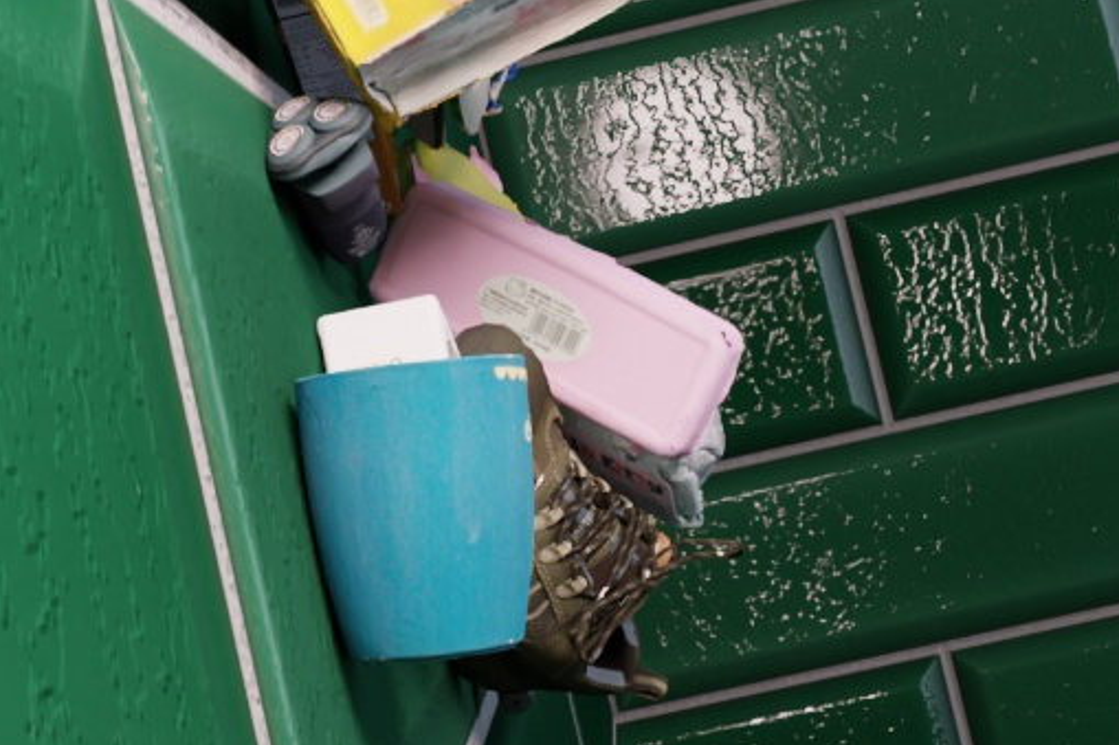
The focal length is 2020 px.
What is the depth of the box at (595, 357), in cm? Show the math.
Opposite edges: (380, 250), (723, 435)
True size across the line of sight ~ 20.0 cm
Apparent size = sqrt((723 - 380)**2 + (435 - 250)**2) = 390 px
Depth = focal length * true size / apparent size = 2020 * 20.0 / 390 = 103.6 cm
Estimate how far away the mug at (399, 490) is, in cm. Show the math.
Opposite edges: (413, 363), (413, 661)
True size across the line of sight ~ 11.0 cm
Apparent size = 661 - 363 = 298 px
Depth = focal length * true size / apparent size = 2020 * 11.0 / 298 = 74.6 cm
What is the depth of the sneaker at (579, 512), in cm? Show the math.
Opposite edges: (501, 325), (501, 695)
True size across the line of sight ~ 18.2 cm
Apparent size = 695 - 325 = 370 px
Depth = focal length * true size / apparent size = 2020 * 18.2 / 370 = 99.4 cm
